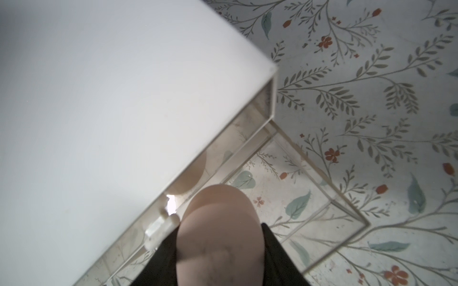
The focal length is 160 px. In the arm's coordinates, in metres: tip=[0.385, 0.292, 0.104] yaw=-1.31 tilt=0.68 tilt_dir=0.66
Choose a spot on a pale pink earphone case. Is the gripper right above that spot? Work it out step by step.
Pale pink earphone case: pixel (220, 230)
Going straight down, the gripper lands at: (223, 231)
Gap right in the image ≈ 0.006 m
Gap up in the image ≈ 0.010 m
Image right, in the arm's axes = (cos(yaw), sin(yaw)) = (cos(-1.31), sin(-1.31)) = (0.258, -0.966)
Image up, in the arm's axes = (-sin(yaw), cos(yaw)) = (0.966, 0.258)
Move = gap right * image right + gap up * image up = 0.006 * (0.258, -0.966) + 0.010 * (0.966, 0.258) = (0.011, -0.003) m
Target = tip + move = (0.385, 0.292) + (0.011, -0.003) = (0.396, 0.289) m
Distance to move = sqrt(0.011^2 + (-0.003)^2) = 0.011 m
Lined up (within 0.02 m)? 0.011 < 0.02, so yes
